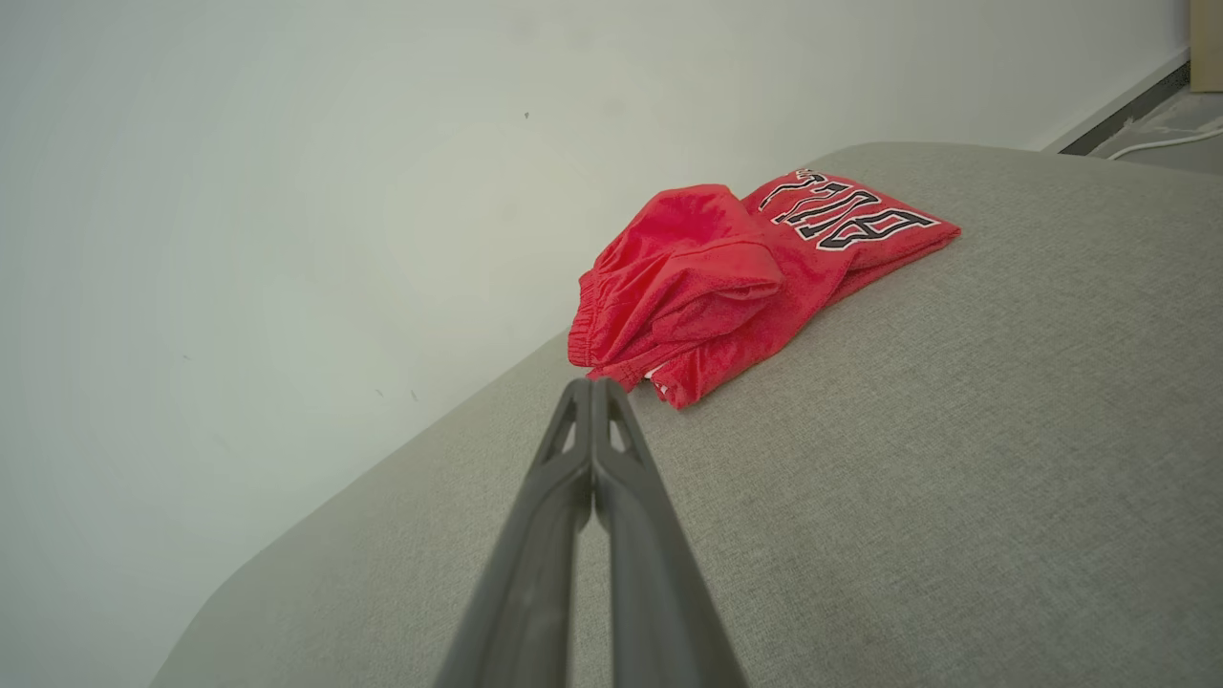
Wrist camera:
> Can you tell how far the red garment at 690,311 is from the camera, in inches? Answer in a sentence.
Its depth is about 11.0 inches.
> Along its longest axis, how long is the red garment at 690,311, in inches? Tell me briefly.
Around 9.3 inches long.
